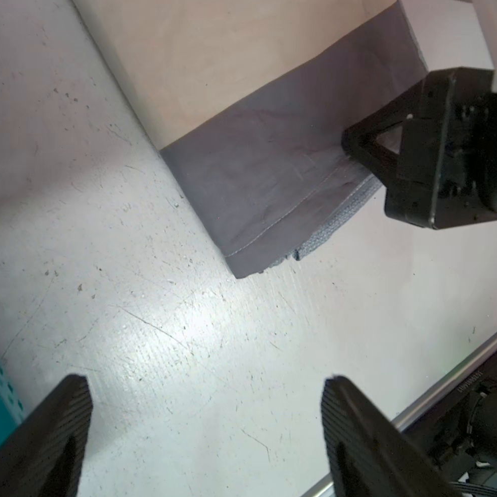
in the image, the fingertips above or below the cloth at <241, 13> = below
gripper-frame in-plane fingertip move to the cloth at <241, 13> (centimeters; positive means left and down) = [-2, -9]
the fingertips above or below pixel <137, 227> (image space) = below
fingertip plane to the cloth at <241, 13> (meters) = 0.18
